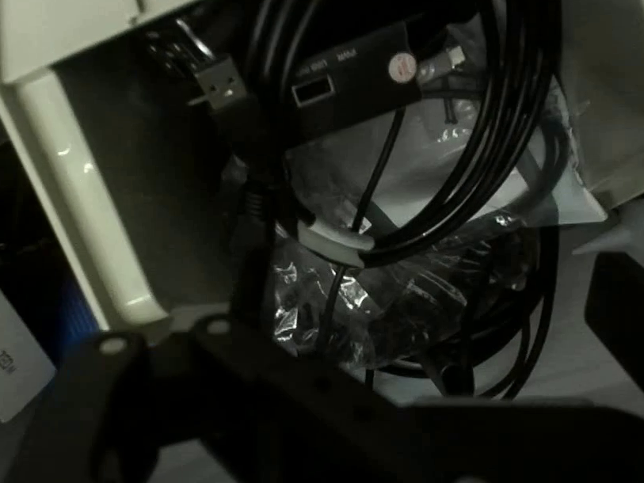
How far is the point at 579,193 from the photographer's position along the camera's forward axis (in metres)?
0.287

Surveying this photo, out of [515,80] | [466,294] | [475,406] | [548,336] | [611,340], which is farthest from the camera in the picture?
[548,336]

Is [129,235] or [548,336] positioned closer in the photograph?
[129,235]

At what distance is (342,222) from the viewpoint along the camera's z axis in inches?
12.03

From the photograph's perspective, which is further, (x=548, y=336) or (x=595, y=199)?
(x=548, y=336)

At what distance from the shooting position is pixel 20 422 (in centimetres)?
43.9

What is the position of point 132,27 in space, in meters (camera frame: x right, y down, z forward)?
(-0.056, -0.064, 0.173)

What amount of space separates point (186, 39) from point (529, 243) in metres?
0.239

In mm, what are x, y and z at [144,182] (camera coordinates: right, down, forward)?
(-67, -22, 220)

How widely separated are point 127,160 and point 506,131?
15.1 centimetres

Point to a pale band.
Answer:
(333, 243)

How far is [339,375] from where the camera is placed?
0.092 m

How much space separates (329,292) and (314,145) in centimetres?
7.3

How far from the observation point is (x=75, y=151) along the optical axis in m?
0.189

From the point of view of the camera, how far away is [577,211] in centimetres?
29.5

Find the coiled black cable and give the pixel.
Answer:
(499,146)

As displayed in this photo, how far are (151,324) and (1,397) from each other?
21.1cm

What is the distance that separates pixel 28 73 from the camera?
0.590 feet

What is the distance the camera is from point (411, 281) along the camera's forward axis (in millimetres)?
338
